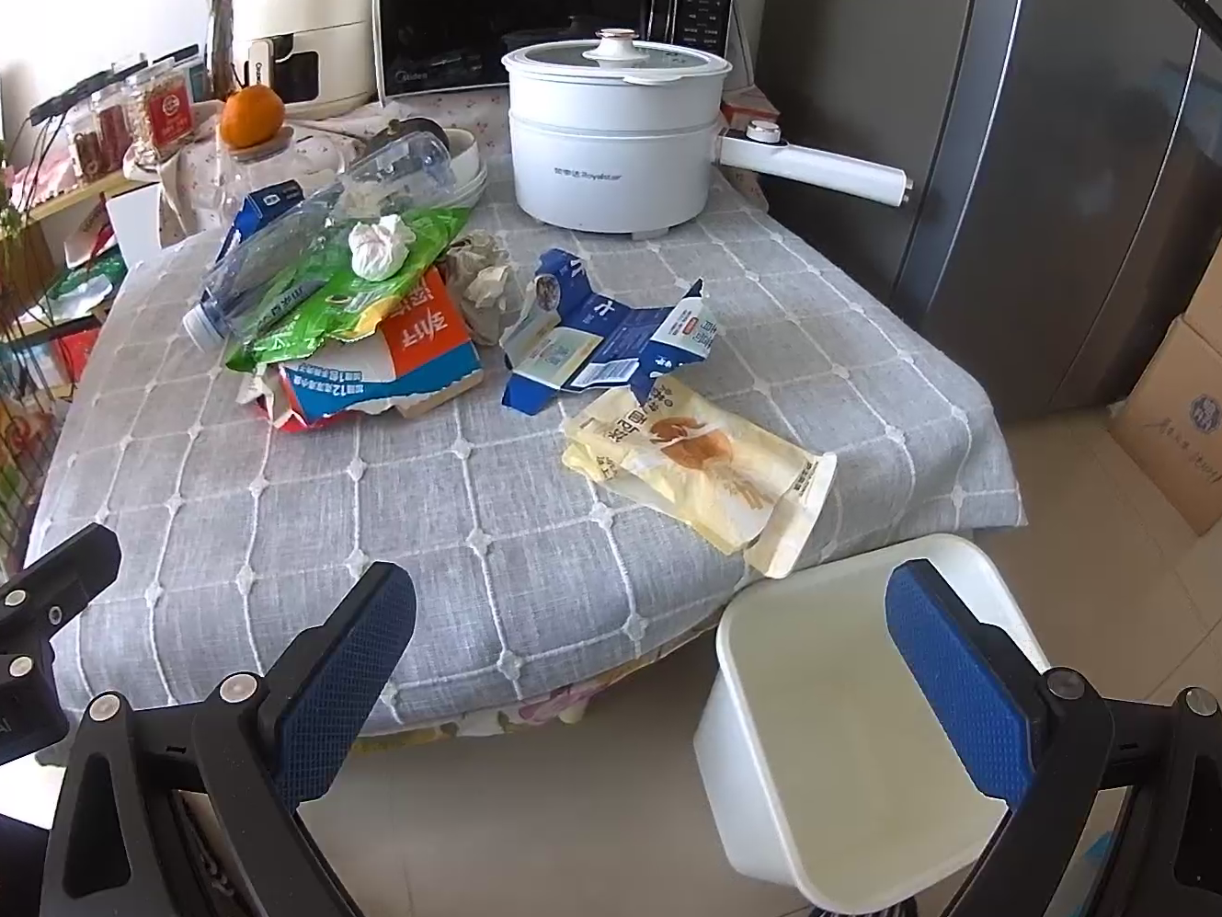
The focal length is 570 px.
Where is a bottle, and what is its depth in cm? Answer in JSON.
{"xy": [302, 247], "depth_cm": 32.2}
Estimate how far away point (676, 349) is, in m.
0.322
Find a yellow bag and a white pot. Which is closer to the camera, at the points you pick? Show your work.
Yellow bag: pixel (703, 475), depth ≈ 31.5 cm
White pot: pixel (612, 154), depth ≈ 48.1 cm
Comparison: 31.5 < 48.1
Closer: yellow bag
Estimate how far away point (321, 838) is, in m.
0.357
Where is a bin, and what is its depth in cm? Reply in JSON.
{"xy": [832, 733], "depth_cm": 39.1}
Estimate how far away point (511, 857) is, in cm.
38.4
